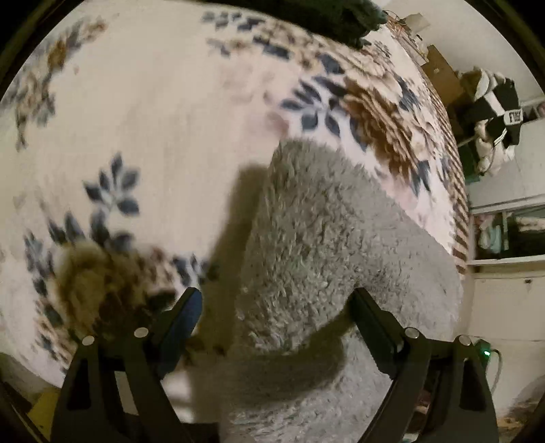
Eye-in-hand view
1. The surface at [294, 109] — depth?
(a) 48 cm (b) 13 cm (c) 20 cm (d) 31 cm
c
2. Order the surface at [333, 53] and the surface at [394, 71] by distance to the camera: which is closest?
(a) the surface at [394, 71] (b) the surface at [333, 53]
b
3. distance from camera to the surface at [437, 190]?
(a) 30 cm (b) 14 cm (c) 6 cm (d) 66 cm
a
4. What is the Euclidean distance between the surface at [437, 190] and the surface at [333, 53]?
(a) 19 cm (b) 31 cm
b
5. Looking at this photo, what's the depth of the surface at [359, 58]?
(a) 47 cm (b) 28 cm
b
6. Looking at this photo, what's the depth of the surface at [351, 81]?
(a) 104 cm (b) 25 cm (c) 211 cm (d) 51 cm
b
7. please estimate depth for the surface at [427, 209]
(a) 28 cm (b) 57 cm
a
